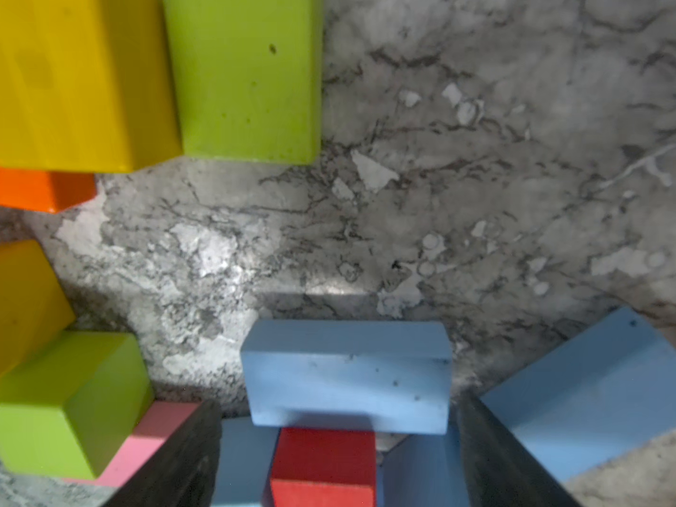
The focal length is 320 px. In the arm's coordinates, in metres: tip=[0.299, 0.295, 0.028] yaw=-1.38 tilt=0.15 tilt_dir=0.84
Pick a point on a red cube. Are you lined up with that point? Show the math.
Red cube: at (323, 470)
Where the gripper would land: (344, 412)
Offset right in the image ≈ -0.005 m
Offset up in the image ≈ -0.009 m
Image right, in the arm's axes = (cos(yaw), sin(yaw)) = (cos(-1.38), sin(-1.38)) = (0.190, -0.982)
Image up, in the arm's axes = (-sin(yaw), cos(yaw)) = (0.982, 0.190)
Move = offset right × image right + offset up × image up = -0.005 × (0.190, -0.982) + (-0.009) × (0.982, 0.190) = (-0.010, 0.003) m
New position = tip + move = (0.299, 0.295) + (-0.010, 0.003) = (0.289, 0.298) m
Distance to move = √((-0.010)² + 0.003²) = 0.010 m
Lined up (within 0.02 m)? 0.010 < 0.02, so yes
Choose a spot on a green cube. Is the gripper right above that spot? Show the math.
Green cube: at (56, 415)
Where the gripper would land: (344, 412)
Offset right in the image ≈ -0.078 m
Offset up in the image ≈ 0.008 m
Image right, in the arm's axes = (cos(yaw), sin(yaw)) = (cos(-1.38), sin(-1.38)) = (0.190, -0.982)
Image up, in the arm's axes = (-sin(yaw), cos(yaw)) = (0.982, 0.190)
Move = offset right × image right + offset up × image up = -0.078 × (0.190, -0.982) + 0.008 × (0.982, 0.190) = (-0.007, 0.078) m
New position = tip + move = (0.299, 0.295) + (-0.007, 0.078) = (0.292, 0.373) m
Distance to move = √((-0.007)² + 0.078²) = 0.078 m
Lined up (within 0.02 m)? 0.078 ≥ 0.02, so no
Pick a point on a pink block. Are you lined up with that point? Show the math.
Pink block: at (164, 417)
Where the gripper would land: (344, 412)
Offset right in the image ≈ -0.066 m
Offset up in the image ≈ -0.017 m
Image right, in the arm's axes = (cos(yaw), sin(yaw)) = (cos(-1.38), sin(-1.38)) = (0.190, -0.982)
Image up, in the arm's axes = (-sin(yaw), cos(yaw)) = (0.982, 0.190)
Move = offset right × image right + offset up × image up = -0.066 × (0.190, -0.982) + (-0.017) × (0.982, 0.190) = (-0.029, 0.062) m
New position = tip + move = (0.299, 0.295) + (-0.029, 0.062) = (0.270, 0.357) m
Distance to move = √((-0.029)² + 0.062²) = 0.068 m
Lined up (within 0.02 m)? 0.068 ≥ 0.02, so no
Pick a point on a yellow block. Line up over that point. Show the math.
Yellow block: at (56, 37)
Where the gripper would land: (344, 412)
Offset right in the image ≈ -0.046 m
Offset up in the image ≈ 0.091 m
Image right, in the arm's axes = (cos(yaw), sin(yaw)) = (cos(-1.38), sin(-1.38)) = (0.190, -0.982)
Image up, in the arm's axes = (-sin(yaw), cos(yaw)) = (0.982, 0.190)
Move = offset right × image right + offset up × image up = -0.046 × (0.190, -0.982) + 0.091 × (0.982, 0.190) = (0.081, 0.062) m
New position = tip + move = (0.299, 0.295) + (0.081, 0.062) = (0.380, 0.357) m
Distance to move = √(0.081² + 0.062²) = 0.102 m
Lined up before the move (within 0.02 m)? 0.102 ≥ 0.02, so no
